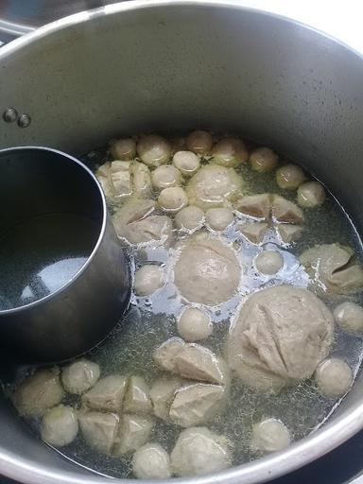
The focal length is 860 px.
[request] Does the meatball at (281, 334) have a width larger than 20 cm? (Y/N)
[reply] N.
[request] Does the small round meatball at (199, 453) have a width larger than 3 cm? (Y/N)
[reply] Y.
